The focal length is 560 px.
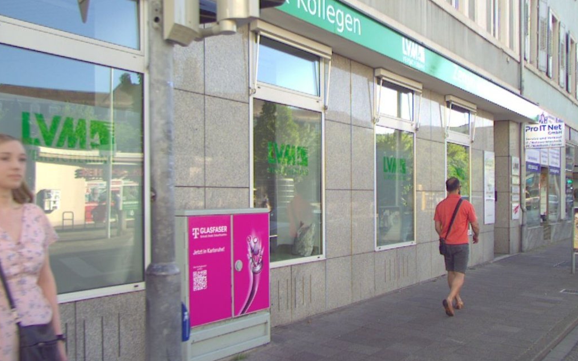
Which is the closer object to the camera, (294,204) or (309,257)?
(309,257)

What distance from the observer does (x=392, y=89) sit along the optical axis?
9759 millimetres

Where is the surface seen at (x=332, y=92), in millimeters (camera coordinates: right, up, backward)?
(563, 1098, -7323)

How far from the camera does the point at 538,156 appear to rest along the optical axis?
641 inches

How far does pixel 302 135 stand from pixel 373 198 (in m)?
1.52

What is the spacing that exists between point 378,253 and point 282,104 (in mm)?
2582

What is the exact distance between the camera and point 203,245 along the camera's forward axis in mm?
4929

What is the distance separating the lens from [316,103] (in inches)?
277

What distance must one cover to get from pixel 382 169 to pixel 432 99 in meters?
1.98

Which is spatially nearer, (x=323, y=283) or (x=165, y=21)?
(x=165, y=21)

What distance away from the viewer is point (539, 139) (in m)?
14.8

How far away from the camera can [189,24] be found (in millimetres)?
2475

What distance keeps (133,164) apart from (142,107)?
1.62ft

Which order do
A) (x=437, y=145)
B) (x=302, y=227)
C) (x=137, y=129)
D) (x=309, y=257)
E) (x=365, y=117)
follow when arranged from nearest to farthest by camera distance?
(x=137, y=129) < (x=309, y=257) < (x=302, y=227) < (x=365, y=117) < (x=437, y=145)

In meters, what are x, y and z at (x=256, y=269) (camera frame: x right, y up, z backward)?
(-0.32, -0.84, -5.48)

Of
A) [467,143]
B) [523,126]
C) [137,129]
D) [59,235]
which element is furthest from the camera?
[523,126]

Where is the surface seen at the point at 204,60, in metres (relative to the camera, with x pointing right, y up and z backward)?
(-0.81, 1.11, -5.47)

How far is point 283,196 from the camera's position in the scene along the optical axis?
24.9ft

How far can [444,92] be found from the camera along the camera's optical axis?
1042 cm

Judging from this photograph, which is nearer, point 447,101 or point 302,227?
point 302,227

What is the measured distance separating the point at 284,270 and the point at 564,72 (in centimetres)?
1603

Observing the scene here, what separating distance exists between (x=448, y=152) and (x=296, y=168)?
6.06 metres

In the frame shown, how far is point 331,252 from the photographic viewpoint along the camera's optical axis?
23.7 feet
